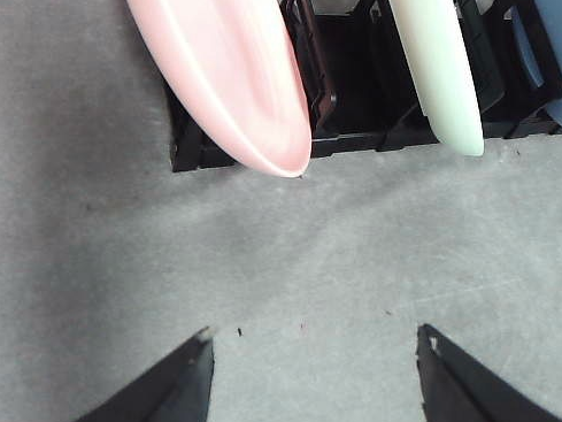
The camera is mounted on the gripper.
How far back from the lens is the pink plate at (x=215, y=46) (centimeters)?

31.4 cm

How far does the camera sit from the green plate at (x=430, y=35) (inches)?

10.8 in

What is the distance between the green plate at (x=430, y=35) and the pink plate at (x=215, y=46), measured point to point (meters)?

0.124 m

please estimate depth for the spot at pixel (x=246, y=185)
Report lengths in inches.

14.8 in

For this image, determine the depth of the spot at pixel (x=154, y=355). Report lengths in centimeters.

32.3 cm

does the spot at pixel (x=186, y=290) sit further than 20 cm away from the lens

yes

